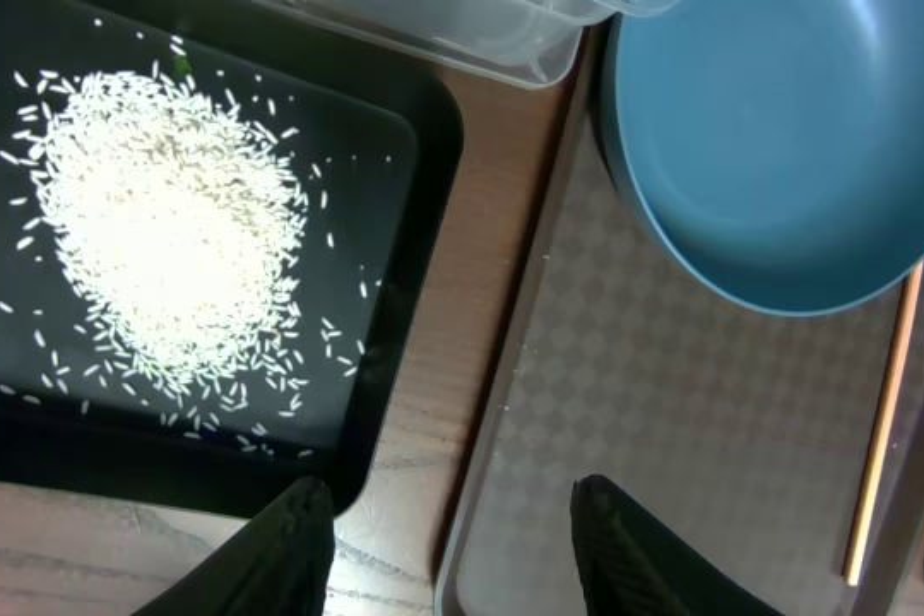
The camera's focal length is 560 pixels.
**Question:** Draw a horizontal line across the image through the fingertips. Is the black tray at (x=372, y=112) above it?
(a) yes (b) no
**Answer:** (a) yes

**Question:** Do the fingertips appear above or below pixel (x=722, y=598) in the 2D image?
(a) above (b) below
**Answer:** (a) above

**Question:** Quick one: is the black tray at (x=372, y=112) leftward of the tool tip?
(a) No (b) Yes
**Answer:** (b) Yes

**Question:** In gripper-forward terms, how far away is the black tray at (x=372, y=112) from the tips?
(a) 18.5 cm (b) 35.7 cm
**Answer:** (a) 18.5 cm

